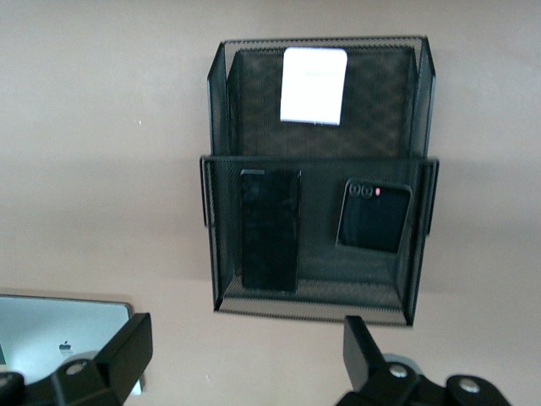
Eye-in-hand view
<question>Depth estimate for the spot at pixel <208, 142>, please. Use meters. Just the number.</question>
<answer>0.517</answer>
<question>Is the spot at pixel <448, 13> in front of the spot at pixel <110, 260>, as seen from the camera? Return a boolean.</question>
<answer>True</answer>
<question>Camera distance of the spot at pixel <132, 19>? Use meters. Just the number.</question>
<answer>0.481</answer>
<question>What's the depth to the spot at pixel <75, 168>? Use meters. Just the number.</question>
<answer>0.559</answer>
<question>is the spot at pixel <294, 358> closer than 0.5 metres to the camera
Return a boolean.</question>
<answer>False</answer>
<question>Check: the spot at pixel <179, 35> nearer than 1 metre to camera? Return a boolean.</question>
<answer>True</answer>
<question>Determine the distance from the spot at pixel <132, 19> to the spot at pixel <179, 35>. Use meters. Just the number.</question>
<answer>0.076</answer>
